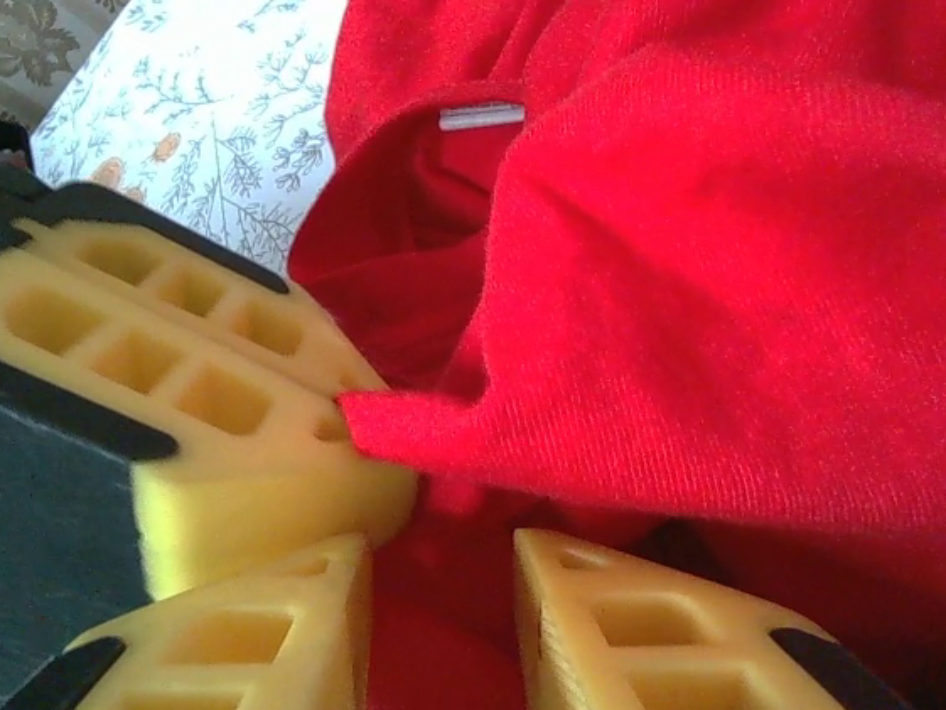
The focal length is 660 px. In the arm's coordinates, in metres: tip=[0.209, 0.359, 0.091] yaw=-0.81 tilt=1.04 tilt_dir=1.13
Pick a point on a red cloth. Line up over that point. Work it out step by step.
Red cloth: at (675, 297)
Where the gripper would land: (460, 564)
Gap right in the picture: about 0.040 m
Gap up in the picture: about 0.026 m
Picture right, in the arm's axes = (cos(yaw), sin(yaw)) = (cos(-0.81), sin(-0.81)) = (0.689, -0.724)
Picture up, in the arm's axes = (-sin(yaw), cos(yaw)) = (0.724, 0.689)
Move = gap right * picture right + gap up * picture up = 0.040 * (0.689, -0.724) + 0.026 * (0.724, 0.689) = (0.046, -0.011) m
Target = tip + move = (0.209, 0.359) + (0.046, -0.011) = (0.255, 0.348) m
Distance to move = sqrt(0.046^2 + (-0.011)^2) = 0.047 m
Lined up already (within 0.02 m)? 0.047 >= 0.02, so no
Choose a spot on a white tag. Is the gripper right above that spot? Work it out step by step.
White tag: at (491, 115)
Where the gripper would land: (460, 564)
Gap right in the picture: about -0.001 m
Gap up in the picture: about 0.112 m
Picture right, in the arm's axes = (cos(yaw), sin(yaw)) = (cos(-0.81), sin(-0.81)) = (0.689, -0.724)
Picture up, in the arm's axes = (-sin(yaw), cos(yaw)) = (0.724, 0.689)
Move = gap right * picture right + gap up * picture up = -0.001 * (0.689, -0.724) + 0.112 * (0.724, 0.689) = (0.080, 0.078) m
Target = tip + move = (0.209, 0.359) + (0.080, 0.078) = (0.289, 0.437) m
Distance to move = sqrt(0.080^2 + 0.078^2) = 0.112 m
Lined up (within 0.02 m)? 0.112 >= 0.02, so no
